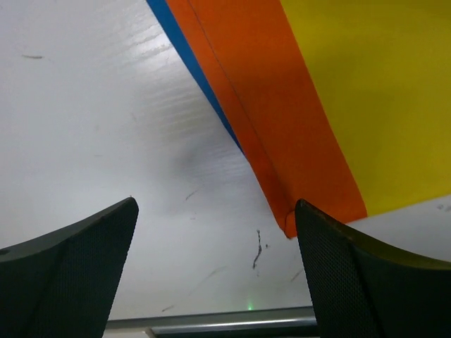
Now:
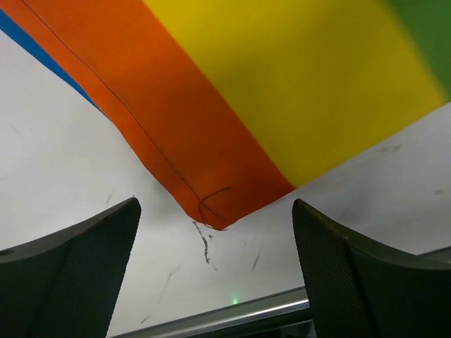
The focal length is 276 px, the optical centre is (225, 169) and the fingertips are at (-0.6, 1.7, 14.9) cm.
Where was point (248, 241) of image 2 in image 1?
[298, 257]
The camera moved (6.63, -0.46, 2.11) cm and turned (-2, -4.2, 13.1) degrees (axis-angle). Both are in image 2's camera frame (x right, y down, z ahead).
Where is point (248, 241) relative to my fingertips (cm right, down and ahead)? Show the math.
Match in image 1: (298, 257)
Lens distortion: small
Corrected for the turn = (298, 257) rotated by (2, 4.2, -13.1) degrees = (337, 227)
Parallax in x = 337 - 248 = 89 px
Pixels from centre = 337 - 225 = 112 px
Depth = (focal length * move right - pixels from centre * move ahead) / parallax = (276 * 6.63 - 112 * 2.11) / 89 = (1829.88 - 236.32) / 89 = 1593.56 / 89 = 17.9 cm
Right of the camera = (x - centre x) * depth / focal length = (248 - 225) * 17.9 / 276 = 1.5 cm
Down from the camera = (y - centre y) * depth / focal length = (241 - 169) * 17.9 / 276 = 4.7 cm
Offset = (right, down, depth) - fingertips = (1.5, 4.7, 17.9) - (-0.6, 1.7, 14.9) = (2.1, 3.0, 3.0) cm
Between the fingers? no
